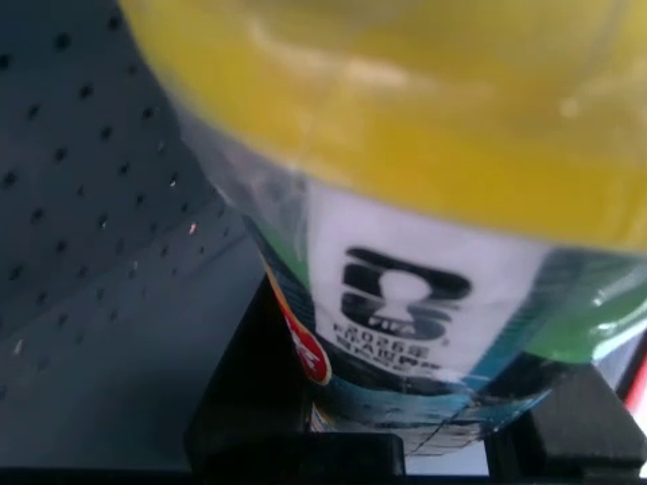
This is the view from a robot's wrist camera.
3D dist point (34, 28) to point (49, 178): 7.1 cm
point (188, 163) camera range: 28.6 cm
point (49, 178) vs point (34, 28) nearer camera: point (34, 28)
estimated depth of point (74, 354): 29.5 cm
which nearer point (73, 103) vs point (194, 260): point (73, 103)
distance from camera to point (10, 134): 20.5 cm
